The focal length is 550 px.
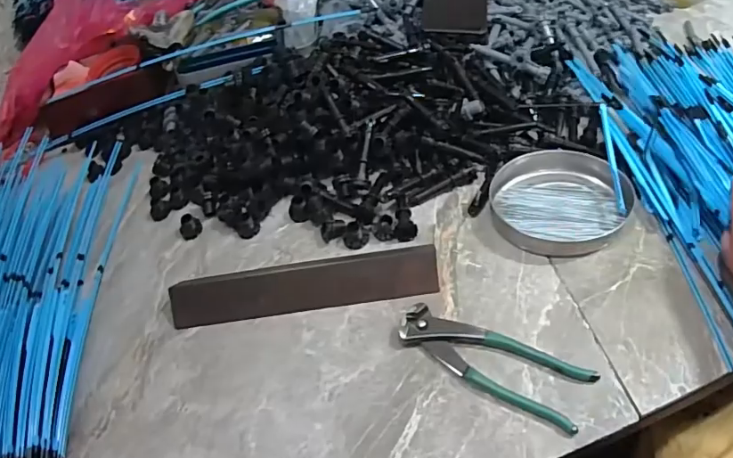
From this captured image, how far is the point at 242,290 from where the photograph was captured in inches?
18.18

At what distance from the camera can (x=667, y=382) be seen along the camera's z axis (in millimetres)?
376

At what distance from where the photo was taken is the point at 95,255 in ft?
1.737

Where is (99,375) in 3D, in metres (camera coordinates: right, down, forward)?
(-0.257, 0.122, 0.452)

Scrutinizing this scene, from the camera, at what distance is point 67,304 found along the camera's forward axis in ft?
1.526

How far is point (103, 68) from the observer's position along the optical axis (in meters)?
0.680

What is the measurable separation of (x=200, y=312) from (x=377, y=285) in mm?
162

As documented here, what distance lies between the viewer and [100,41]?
737 mm

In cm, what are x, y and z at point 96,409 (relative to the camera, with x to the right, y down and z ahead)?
(-25.6, 14.7, 43.5)

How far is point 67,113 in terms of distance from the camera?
0.703 meters

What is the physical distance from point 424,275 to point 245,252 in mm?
178

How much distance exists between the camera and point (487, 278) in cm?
46.5

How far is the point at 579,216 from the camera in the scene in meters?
0.491

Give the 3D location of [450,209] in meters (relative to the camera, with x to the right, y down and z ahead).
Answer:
(0.080, -0.018, 0.518)
